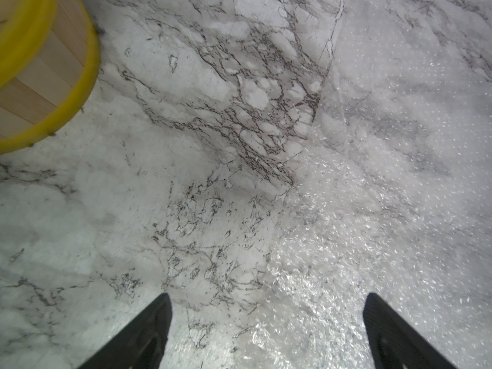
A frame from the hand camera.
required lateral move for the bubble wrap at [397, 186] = right
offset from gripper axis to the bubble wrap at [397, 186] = right by 0.150 m and down by 0.023 m
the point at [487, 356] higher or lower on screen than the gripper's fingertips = lower
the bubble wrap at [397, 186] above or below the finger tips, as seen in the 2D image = above
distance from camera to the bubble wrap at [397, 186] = 0.238 m
